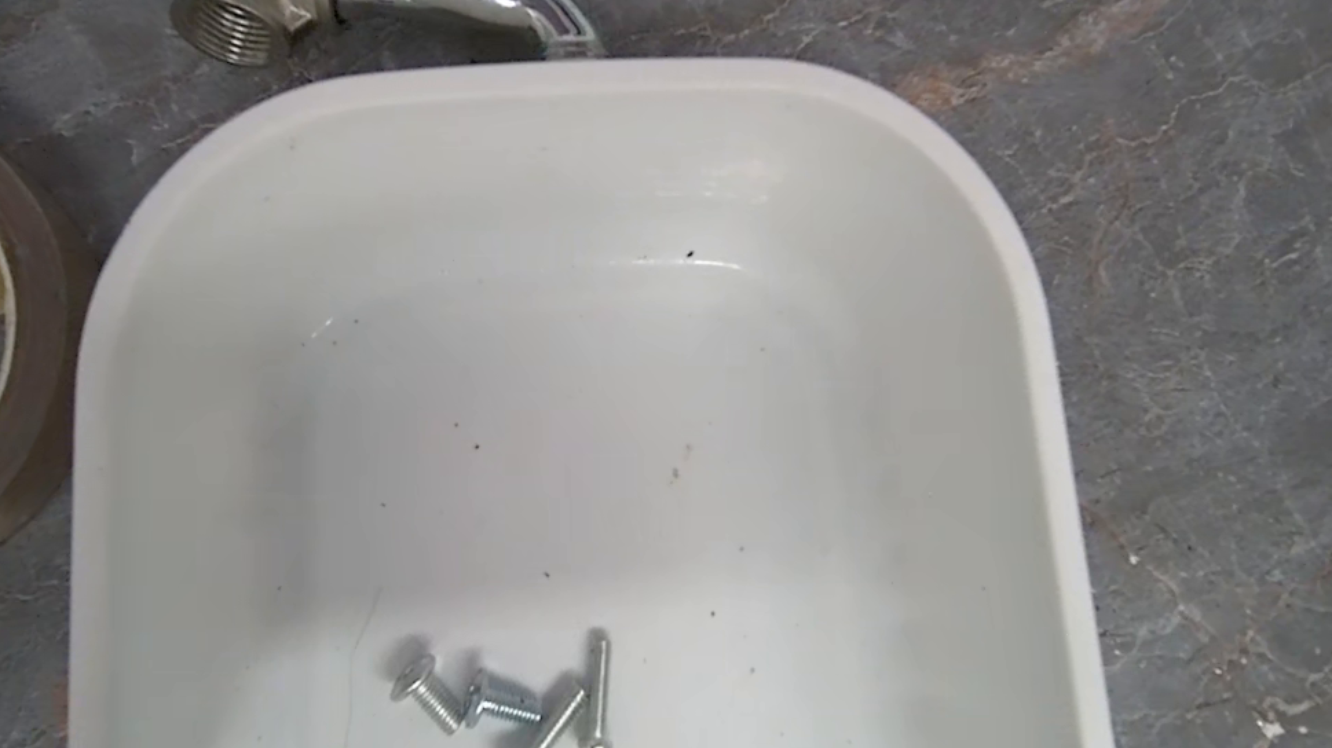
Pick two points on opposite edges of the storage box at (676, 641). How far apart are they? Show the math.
Real span ≈ 16.3 cm
Edge pixels: (70, 641), (1098, 641)
Span in the image = 1098 - 70 = 1028 px
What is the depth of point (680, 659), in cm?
20.7
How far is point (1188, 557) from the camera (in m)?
0.22
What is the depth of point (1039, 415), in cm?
15.7
